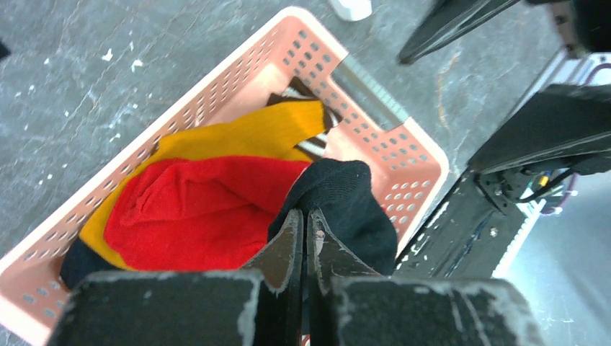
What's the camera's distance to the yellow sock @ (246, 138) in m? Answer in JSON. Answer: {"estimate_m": 0.263}
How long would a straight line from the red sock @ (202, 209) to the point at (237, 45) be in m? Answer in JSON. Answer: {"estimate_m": 0.188}
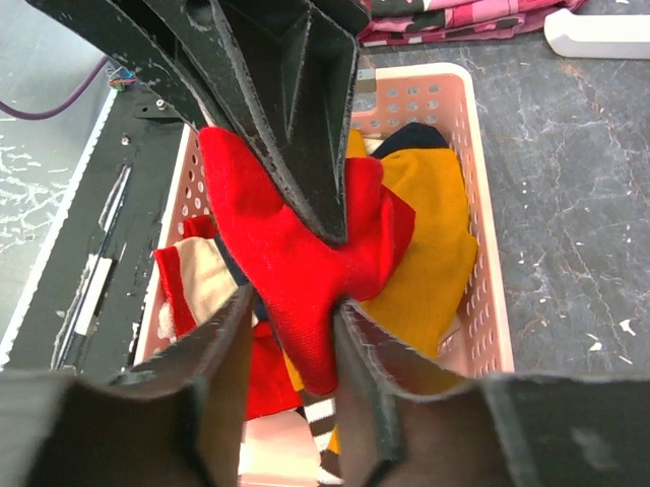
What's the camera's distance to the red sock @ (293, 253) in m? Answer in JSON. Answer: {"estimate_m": 0.129}
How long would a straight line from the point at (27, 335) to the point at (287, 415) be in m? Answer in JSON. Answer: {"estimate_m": 0.243}
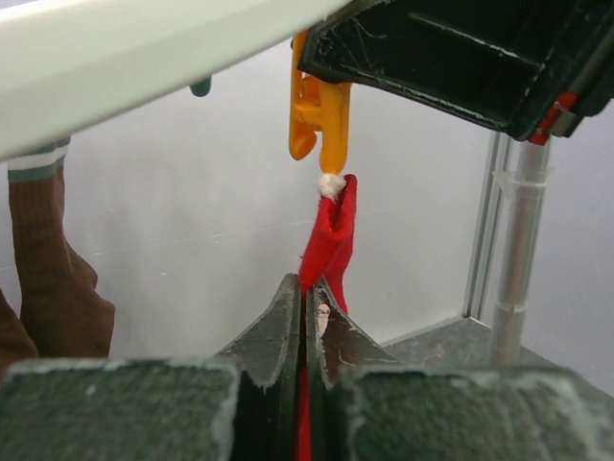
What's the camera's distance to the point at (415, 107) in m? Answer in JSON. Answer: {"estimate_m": 0.634}
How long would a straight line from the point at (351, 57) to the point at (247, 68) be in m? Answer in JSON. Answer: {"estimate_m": 0.392}
